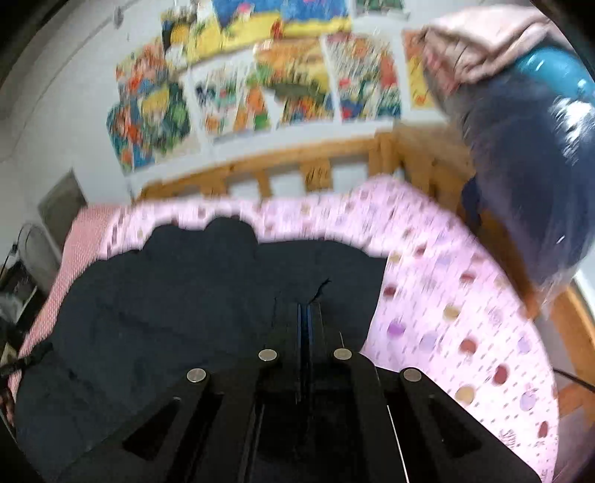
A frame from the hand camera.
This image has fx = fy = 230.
larger camera distance the pink dotted sheet near 465,297 or the wooden bed rail near 316,167	the wooden bed rail
the pink dotted sheet near 465,297 ↔ the spot at pixel 188,320 distance	29.5 cm
distance camera to the spot at pixel 384,74	64.3 cm
real distance the wooden bed rail near 316,167 to the spot at pixel 341,155	10.8 cm
shallower of the spot at pixel 322,53 and the spot at pixel 433,273	the spot at pixel 433,273
farther-by the spot at pixel 341,155 vs the spot at pixel 171,293	56.6 cm
the spot at pixel 333,228 camera distance	36.5 cm
